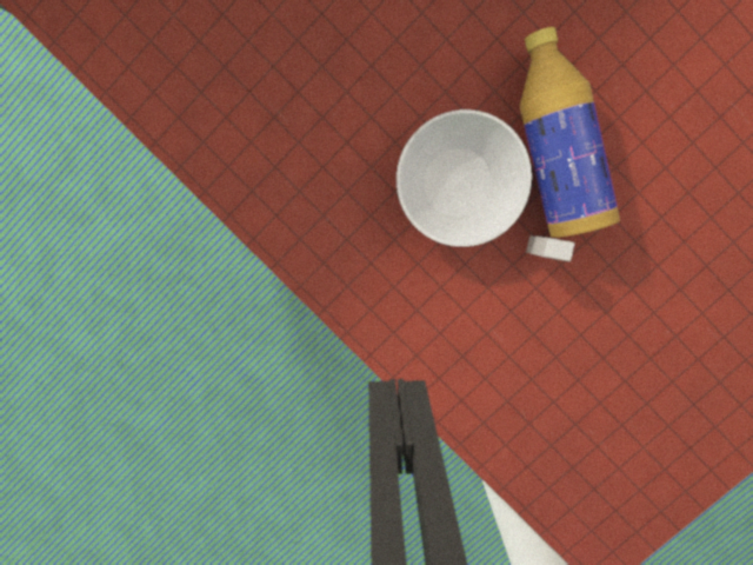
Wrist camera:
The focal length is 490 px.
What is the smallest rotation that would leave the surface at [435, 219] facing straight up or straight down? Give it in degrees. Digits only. 52
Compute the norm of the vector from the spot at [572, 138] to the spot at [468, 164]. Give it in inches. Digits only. 4.5
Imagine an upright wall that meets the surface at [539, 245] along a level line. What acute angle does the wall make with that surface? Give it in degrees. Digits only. 0
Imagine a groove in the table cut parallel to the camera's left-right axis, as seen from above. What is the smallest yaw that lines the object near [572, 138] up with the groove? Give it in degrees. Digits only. 74
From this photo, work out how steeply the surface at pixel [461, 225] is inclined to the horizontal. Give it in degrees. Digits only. 52
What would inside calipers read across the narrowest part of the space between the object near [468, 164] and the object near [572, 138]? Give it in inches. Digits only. 0.5
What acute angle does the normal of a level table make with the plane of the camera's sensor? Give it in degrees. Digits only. 82
